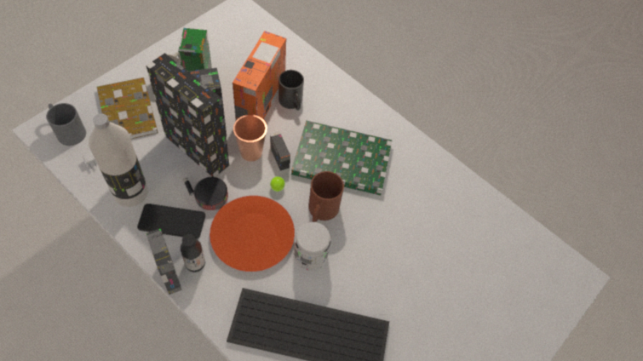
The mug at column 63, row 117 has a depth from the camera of 1.55 m.
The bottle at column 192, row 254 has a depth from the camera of 1.31 m.
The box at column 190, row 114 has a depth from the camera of 1.35 m.
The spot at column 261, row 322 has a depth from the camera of 1.33 m.
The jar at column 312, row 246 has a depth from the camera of 1.34 m.
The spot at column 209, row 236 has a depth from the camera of 1.43 m.
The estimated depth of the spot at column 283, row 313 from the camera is 1.34 m.
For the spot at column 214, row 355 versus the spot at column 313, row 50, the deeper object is the spot at column 214, row 355.
